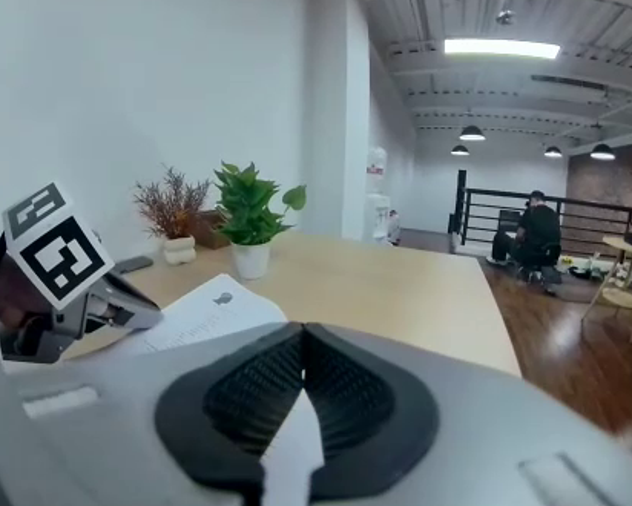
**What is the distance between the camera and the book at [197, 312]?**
Approximately 30.9 centimetres.

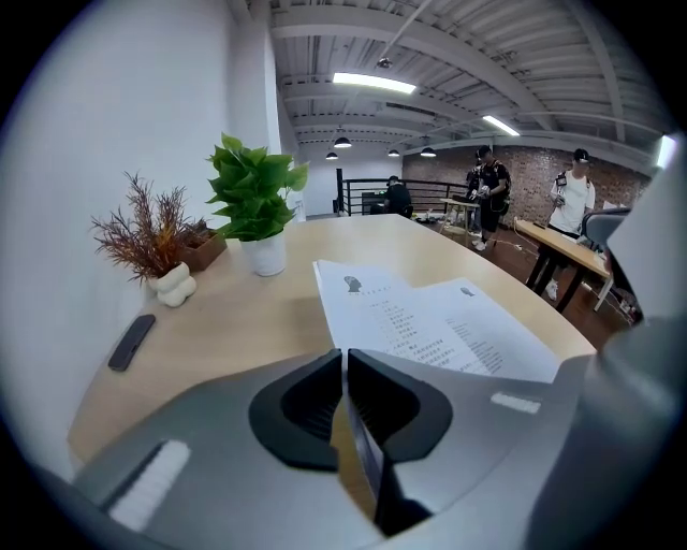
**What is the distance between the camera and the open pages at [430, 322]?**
Approximately 20.3 centimetres.

